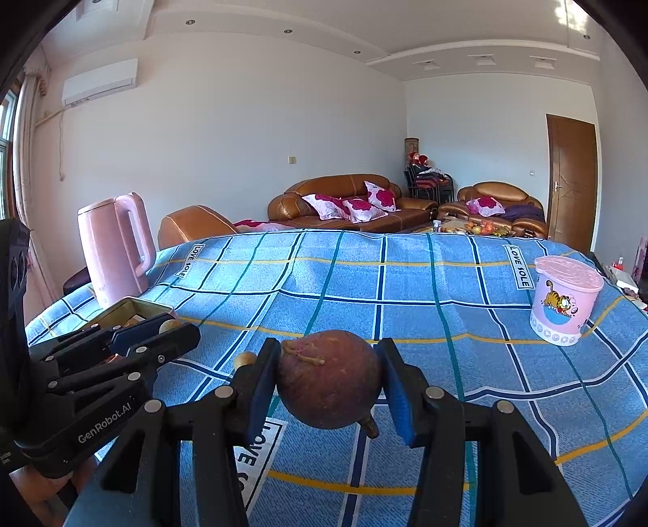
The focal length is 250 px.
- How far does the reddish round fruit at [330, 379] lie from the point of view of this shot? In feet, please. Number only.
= 0.3
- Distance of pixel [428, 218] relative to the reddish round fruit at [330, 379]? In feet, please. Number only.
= 11.0
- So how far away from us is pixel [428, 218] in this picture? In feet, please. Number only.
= 10.0
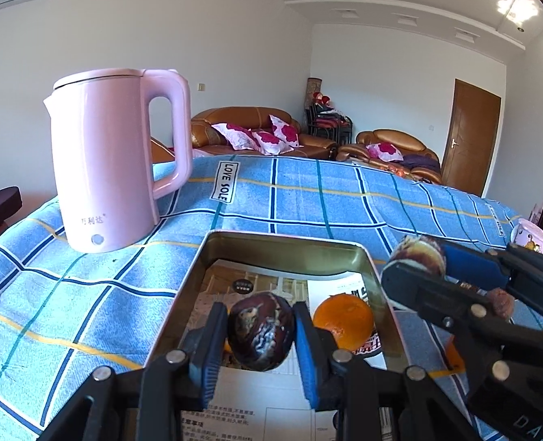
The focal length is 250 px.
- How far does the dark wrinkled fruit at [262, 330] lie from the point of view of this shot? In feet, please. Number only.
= 0.3
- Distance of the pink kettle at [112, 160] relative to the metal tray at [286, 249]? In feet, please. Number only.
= 0.7
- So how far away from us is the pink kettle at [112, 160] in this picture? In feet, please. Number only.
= 0.8
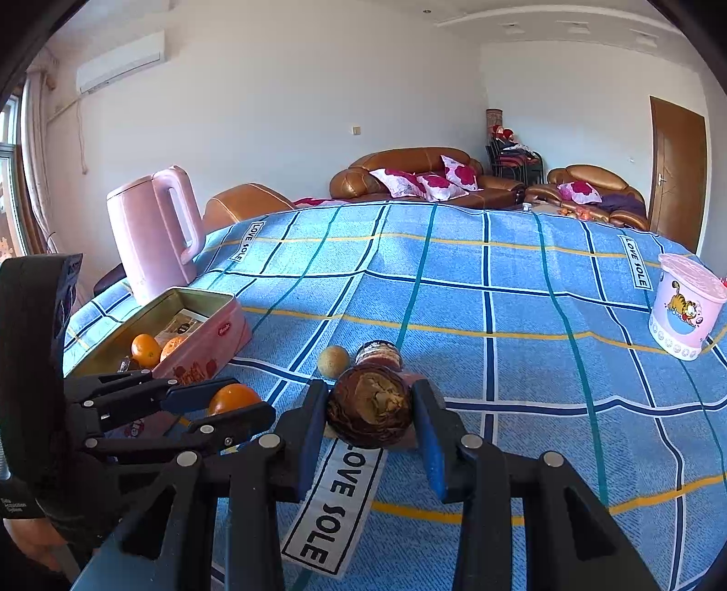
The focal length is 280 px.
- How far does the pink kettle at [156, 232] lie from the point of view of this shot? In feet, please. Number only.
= 1.2
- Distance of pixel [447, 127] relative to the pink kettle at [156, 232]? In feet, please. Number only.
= 12.1
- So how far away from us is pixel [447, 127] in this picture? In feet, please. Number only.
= 10.1
